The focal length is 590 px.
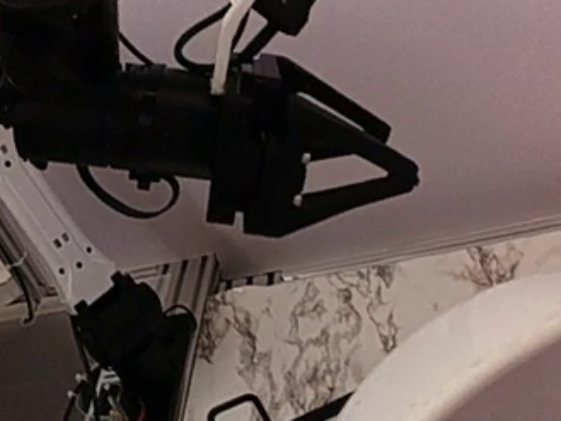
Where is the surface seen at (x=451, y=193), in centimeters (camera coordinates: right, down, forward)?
(22.0, -2.3, 73.8)

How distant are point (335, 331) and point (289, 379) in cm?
7.8

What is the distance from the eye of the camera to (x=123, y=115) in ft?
0.91

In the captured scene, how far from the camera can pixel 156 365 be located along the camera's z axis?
0.62 metres

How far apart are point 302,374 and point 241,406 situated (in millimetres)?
73

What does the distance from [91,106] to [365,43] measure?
426 millimetres

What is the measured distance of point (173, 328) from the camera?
70.5 centimetres

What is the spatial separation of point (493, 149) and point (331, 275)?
10.15 inches

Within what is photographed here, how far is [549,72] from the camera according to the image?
0.63 metres

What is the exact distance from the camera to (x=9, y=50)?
0.745ft

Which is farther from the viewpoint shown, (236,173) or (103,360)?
(103,360)

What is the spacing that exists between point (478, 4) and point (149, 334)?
501 mm

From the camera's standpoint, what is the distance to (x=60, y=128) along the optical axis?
0.28 metres

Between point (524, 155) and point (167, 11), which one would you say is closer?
point (167, 11)

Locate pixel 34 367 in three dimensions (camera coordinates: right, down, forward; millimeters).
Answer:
(-335, 209, 732)

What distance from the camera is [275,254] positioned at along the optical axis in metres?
0.81

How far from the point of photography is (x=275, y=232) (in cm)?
28.1

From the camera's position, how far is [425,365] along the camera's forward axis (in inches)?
3.22

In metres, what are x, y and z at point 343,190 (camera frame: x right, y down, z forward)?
(0.031, -0.010, 0.292)

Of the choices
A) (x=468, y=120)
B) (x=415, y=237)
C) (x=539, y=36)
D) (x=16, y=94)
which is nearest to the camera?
(x=16, y=94)

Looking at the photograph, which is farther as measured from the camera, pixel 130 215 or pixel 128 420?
pixel 130 215

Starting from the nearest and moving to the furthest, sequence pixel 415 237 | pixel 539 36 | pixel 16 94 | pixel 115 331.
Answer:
pixel 16 94 → pixel 115 331 → pixel 539 36 → pixel 415 237

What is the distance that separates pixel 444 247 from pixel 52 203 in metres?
0.46
